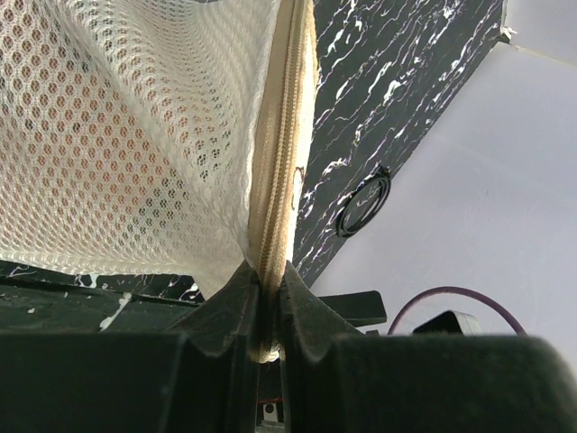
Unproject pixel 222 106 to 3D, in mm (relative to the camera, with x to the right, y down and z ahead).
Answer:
(-25, -40, 143)

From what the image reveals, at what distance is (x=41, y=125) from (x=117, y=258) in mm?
70

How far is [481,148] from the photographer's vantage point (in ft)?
2.64

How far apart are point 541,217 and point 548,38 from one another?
0.35 m

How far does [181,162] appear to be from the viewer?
15.6 centimetres

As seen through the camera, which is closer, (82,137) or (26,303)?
(82,137)

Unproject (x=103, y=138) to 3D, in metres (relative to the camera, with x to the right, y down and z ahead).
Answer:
(-0.082, -0.035, 0.170)

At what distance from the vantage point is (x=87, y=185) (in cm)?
17.4

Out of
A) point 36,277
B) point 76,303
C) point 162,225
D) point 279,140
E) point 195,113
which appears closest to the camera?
point 279,140

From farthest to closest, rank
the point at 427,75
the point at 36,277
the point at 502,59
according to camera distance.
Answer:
1. the point at 502,59
2. the point at 427,75
3. the point at 36,277

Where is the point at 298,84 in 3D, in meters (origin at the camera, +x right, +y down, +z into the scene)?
(0.003, -0.039, 0.116)

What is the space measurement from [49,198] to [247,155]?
107mm

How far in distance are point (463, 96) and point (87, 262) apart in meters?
0.84

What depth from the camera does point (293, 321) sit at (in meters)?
0.09

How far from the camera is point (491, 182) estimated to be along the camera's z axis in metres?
0.78

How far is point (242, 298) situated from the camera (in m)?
0.10

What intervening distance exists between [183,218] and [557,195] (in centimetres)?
77.4

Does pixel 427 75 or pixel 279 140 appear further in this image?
pixel 427 75

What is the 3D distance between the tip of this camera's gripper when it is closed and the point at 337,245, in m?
0.65

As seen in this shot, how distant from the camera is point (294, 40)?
116 mm

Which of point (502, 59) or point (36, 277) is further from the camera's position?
point (502, 59)

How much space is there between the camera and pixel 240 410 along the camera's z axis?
60 mm

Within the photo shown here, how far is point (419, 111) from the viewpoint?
2.336 ft

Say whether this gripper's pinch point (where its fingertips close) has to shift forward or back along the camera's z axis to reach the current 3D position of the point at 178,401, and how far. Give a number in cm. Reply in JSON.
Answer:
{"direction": "back", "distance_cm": 11.4}

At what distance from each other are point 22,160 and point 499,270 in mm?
766

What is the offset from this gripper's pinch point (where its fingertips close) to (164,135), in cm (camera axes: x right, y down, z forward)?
(-4.4, -5.3, 1.1)

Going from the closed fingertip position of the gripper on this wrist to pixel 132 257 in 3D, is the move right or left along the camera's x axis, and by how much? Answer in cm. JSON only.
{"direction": "left", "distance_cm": 7.0}
